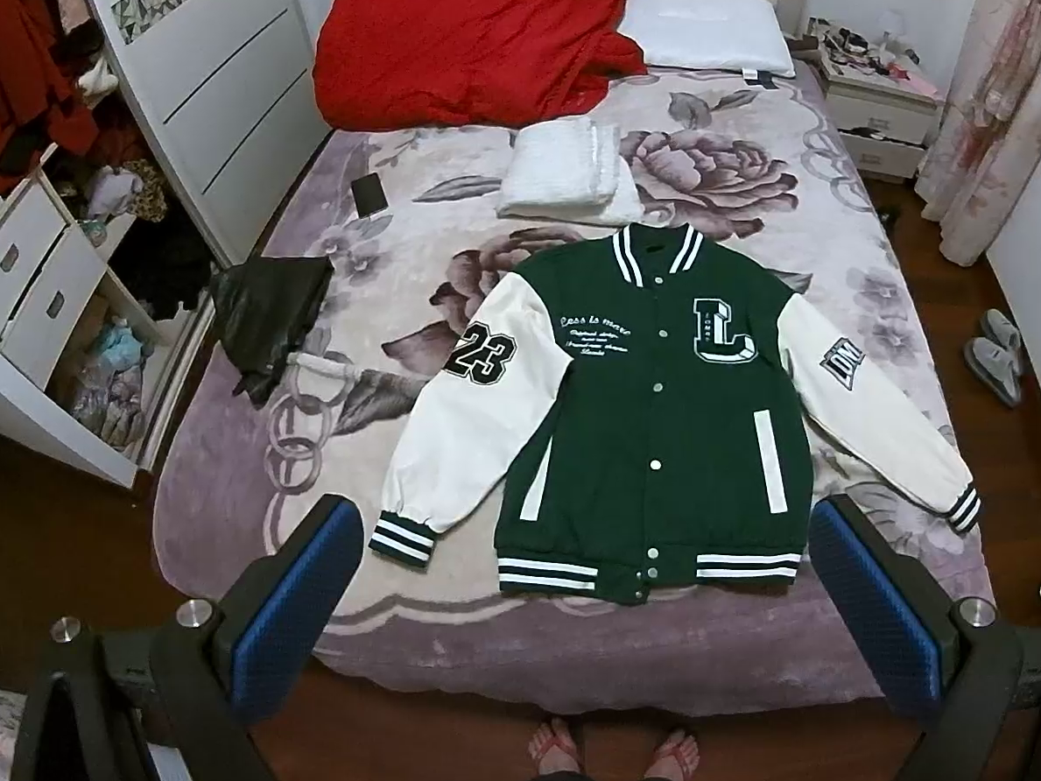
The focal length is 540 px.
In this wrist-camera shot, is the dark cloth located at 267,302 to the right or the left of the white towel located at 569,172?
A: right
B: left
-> B
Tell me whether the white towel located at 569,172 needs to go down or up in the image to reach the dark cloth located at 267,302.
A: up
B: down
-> B
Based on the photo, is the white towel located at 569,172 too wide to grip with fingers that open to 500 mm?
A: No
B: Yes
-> A
